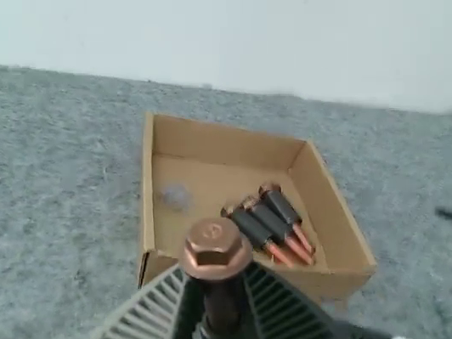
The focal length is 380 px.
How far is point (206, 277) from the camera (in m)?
0.108
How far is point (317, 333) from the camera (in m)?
0.085
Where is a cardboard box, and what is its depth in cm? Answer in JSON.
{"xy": [222, 161], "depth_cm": 40.6}
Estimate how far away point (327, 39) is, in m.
0.550
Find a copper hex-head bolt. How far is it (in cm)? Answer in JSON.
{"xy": [216, 254], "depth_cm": 10.9}
